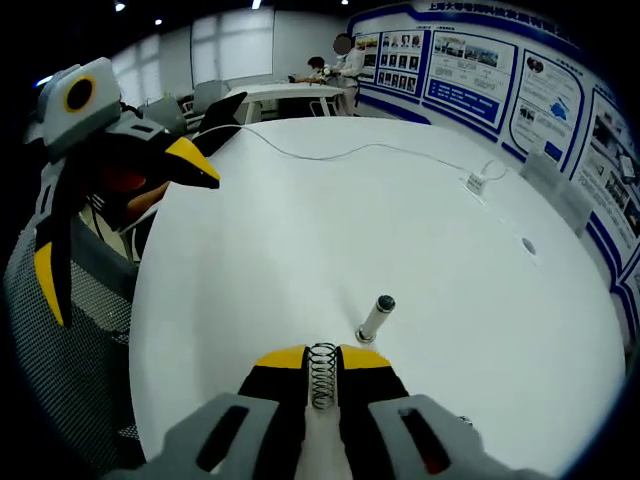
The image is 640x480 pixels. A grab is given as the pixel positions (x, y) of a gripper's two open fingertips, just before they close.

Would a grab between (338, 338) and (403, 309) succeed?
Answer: Yes

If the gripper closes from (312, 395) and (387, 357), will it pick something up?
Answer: No

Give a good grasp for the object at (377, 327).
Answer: [[353, 327], [390, 317]]

